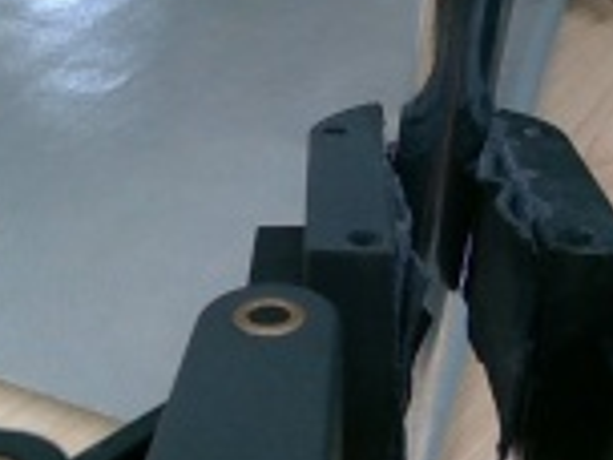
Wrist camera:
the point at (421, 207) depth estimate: 9.9 centimetres
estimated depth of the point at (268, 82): 32.6 centimetres
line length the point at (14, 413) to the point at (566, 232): 15.8 centimetres
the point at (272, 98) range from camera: 31.8 centimetres
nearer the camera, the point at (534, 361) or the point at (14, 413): the point at (534, 361)
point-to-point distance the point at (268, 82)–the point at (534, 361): 25.7 centimetres
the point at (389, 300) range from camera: 8.0 centimetres
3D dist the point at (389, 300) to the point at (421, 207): 2.2 centimetres
